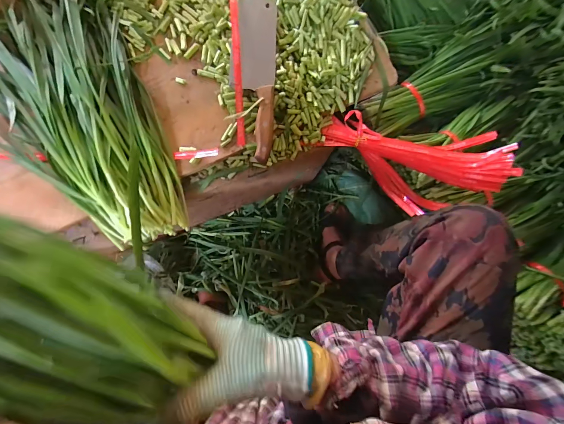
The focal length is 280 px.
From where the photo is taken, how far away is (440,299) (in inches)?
13.43

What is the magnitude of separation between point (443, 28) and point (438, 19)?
21mm

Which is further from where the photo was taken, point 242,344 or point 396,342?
point 396,342

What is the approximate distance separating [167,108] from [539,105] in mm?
668

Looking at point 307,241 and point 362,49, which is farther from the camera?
point 307,241

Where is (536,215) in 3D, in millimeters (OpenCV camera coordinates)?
(444, 7, 483)

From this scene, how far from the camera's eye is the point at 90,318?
183 mm

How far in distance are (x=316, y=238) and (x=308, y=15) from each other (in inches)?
17.93

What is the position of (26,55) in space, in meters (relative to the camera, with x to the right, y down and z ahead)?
(-0.376, -0.230, 0.407)

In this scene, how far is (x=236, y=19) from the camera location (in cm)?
43.7

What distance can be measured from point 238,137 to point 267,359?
328mm

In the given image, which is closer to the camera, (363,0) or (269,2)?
(269,2)

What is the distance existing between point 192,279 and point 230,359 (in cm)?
41.6

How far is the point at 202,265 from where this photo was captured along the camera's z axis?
25.48 inches

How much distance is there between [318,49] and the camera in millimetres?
471

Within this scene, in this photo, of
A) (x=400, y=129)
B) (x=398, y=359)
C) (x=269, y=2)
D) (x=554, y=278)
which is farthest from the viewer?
(x=400, y=129)

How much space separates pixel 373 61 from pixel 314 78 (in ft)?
0.392

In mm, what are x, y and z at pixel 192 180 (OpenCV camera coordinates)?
(-147, -52, 454)

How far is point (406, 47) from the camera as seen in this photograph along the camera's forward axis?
57.3 centimetres

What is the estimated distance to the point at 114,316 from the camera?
19.4cm

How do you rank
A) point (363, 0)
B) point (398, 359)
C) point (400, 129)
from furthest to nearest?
point (363, 0)
point (400, 129)
point (398, 359)

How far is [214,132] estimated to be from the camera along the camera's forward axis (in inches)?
17.79

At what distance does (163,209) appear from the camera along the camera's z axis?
1.367 feet
